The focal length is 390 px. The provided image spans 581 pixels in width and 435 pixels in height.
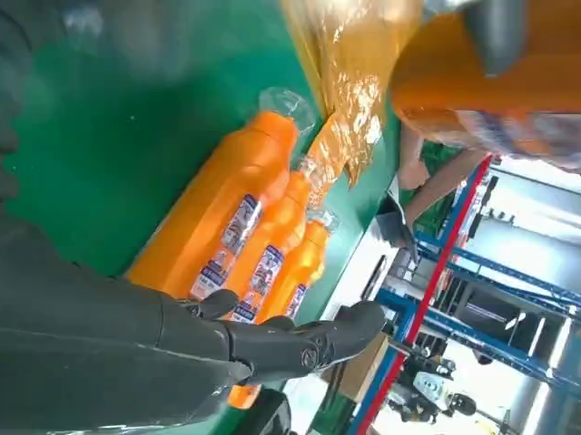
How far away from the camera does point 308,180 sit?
470 millimetres

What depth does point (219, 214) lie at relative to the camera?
13.03 inches

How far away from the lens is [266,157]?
355 millimetres

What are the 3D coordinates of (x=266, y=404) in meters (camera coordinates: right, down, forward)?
(-0.045, 0.346, 0.718)

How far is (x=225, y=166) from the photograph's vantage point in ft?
1.118

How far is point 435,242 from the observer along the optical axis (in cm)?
255.1

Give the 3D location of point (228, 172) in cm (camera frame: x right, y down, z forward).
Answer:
(-5.4, -3.9, 33.9)

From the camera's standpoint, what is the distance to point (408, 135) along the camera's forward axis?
2.979ft

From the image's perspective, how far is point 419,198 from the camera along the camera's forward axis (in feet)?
4.179

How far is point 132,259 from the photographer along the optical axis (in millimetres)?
343

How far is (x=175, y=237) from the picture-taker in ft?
1.037

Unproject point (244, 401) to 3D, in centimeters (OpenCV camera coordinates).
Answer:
(-5.8, 23.2, 49.0)
